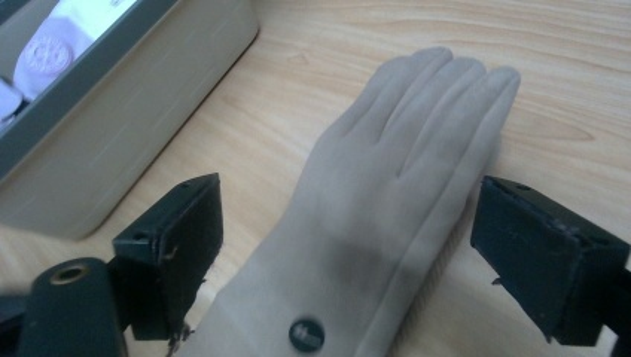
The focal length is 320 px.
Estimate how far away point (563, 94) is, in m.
0.183
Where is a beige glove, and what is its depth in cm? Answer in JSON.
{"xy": [316, 299], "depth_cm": 14.1}
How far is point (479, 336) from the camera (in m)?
0.141
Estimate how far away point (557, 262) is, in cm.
6.8
